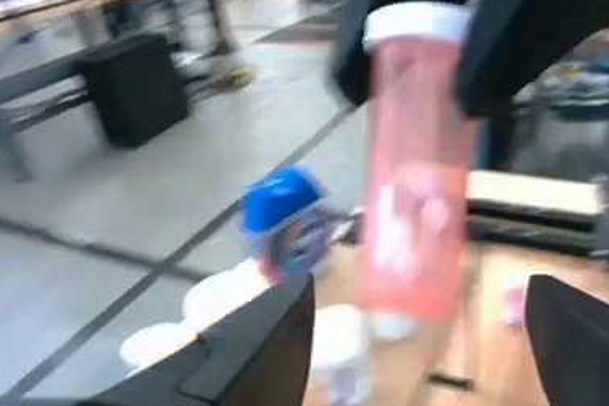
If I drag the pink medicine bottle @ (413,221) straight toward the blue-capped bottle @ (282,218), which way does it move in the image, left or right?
left
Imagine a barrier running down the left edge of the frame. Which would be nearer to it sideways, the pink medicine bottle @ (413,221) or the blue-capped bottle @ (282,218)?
the blue-capped bottle
